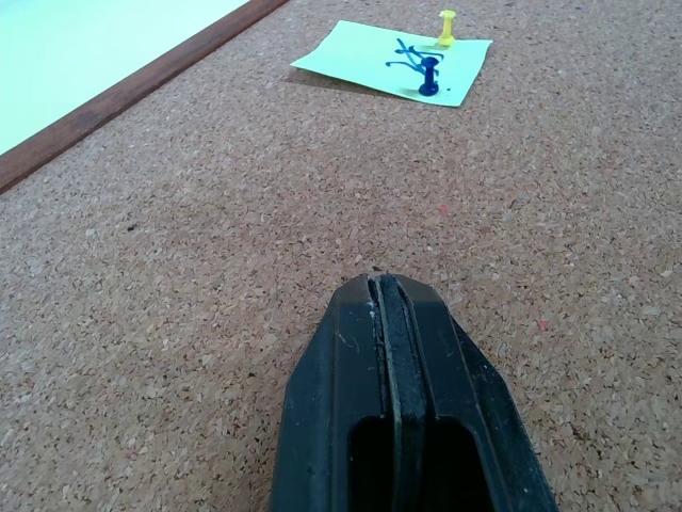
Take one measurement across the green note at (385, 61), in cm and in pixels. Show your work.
True size ~ 7.6 cm
Opposite edges: (311, 52), (477, 74)
Size in the image = sqrt((477 - 311)**2 + (74 - 52)**2) = 167 px
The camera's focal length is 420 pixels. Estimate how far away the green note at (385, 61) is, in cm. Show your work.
Distance from the camera = focal length * true size / size in the image = 420 * 7.6 / 167 = 19.1 cm
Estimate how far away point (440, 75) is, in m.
0.177
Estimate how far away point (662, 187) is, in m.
0.128
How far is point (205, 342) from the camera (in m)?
0.107
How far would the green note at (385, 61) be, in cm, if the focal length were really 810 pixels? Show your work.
Distance from the camera = focal length * true size / size in the image = 810 * 7.6 / 167 = 36.9 cm
